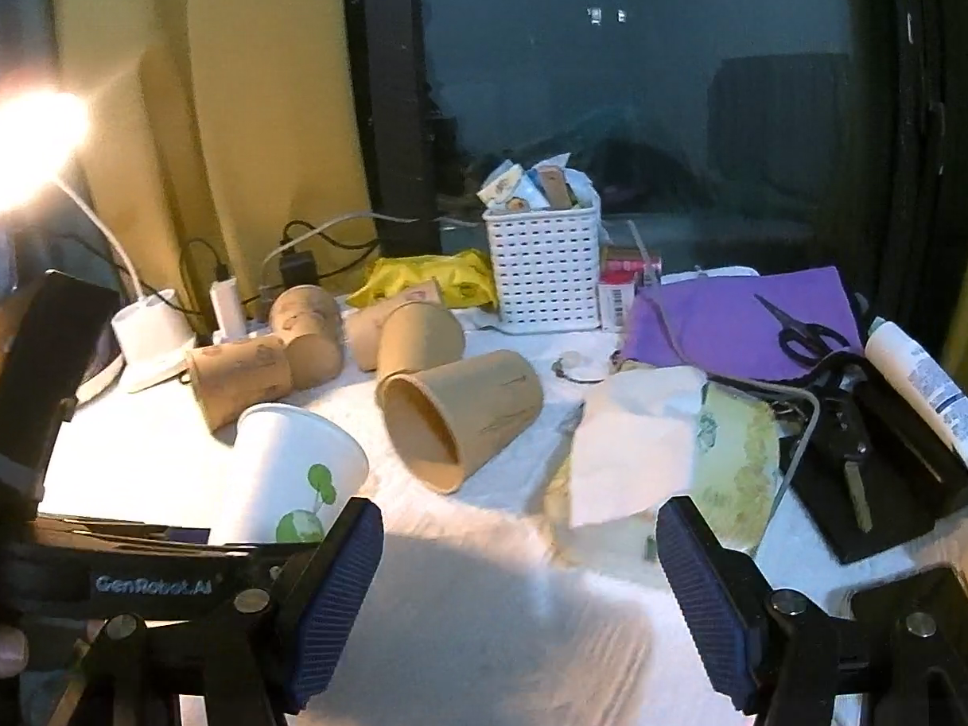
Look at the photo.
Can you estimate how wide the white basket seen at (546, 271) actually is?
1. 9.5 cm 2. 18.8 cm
1
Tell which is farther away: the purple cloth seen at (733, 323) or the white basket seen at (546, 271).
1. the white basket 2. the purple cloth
1
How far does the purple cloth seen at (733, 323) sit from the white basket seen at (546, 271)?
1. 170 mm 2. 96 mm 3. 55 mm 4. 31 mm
1
